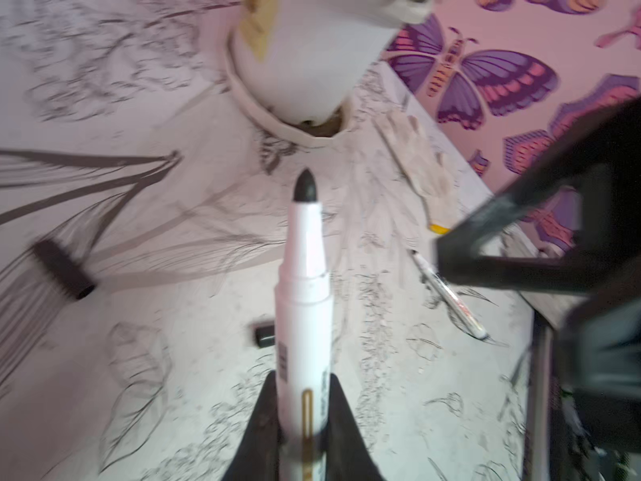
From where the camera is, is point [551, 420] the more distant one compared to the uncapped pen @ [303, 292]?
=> Yes
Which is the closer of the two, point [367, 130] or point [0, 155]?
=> Point [0, 155]
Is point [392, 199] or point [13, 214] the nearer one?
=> Point [13, 214]
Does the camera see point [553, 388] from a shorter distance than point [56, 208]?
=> No
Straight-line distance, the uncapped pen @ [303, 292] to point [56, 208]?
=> 190 mm
